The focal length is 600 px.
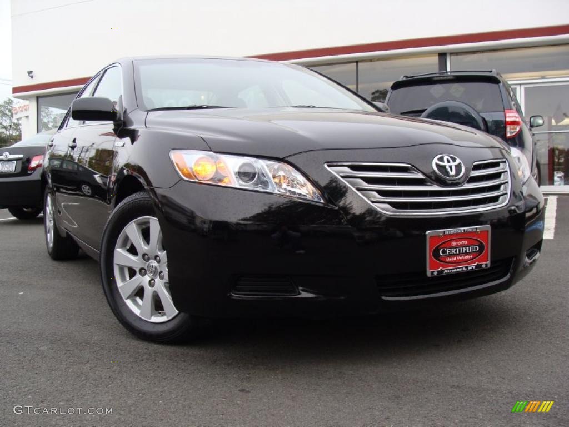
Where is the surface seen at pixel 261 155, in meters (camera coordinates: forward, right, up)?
(2.44, -0.09, 0.24)

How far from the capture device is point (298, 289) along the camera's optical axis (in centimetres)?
239

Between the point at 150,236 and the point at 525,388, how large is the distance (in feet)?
5.54

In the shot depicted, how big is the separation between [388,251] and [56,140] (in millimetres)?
3289

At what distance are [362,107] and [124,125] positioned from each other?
4.99 ft

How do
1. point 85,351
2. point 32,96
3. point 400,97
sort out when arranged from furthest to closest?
point 32,96 > point 400,97 > point 85,351

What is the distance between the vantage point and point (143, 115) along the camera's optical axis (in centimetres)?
317

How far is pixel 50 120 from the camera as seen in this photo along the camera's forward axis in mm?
17547

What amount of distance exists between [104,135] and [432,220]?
6.75ft

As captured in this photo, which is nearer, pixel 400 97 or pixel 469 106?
pixel 469 106

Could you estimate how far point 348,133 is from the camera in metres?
2.61

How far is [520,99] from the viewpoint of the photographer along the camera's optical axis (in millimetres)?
11625

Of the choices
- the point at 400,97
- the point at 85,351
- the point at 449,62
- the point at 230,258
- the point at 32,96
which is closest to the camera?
the point at 230,258

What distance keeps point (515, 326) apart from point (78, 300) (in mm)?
2604

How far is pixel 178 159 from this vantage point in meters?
2.57

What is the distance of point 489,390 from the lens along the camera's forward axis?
2.25 m

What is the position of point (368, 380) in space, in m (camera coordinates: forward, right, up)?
(2.37, 0.33, -0.66)

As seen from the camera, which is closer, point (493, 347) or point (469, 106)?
point (493, 347)

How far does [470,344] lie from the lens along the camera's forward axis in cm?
275

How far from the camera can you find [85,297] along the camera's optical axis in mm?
3900

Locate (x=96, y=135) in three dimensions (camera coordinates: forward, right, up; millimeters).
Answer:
(3705, -1159, 478)

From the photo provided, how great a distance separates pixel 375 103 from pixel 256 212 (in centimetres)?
213
